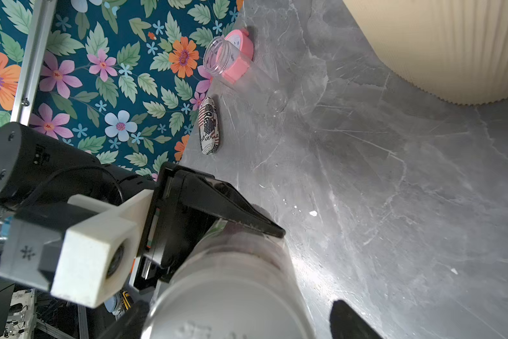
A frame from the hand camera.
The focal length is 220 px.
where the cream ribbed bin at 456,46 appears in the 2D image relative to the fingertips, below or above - Above
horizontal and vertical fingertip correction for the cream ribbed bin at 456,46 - Right 17.5 cm, then up 10.6 cm
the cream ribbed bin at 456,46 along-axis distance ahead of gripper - 13.9 cm
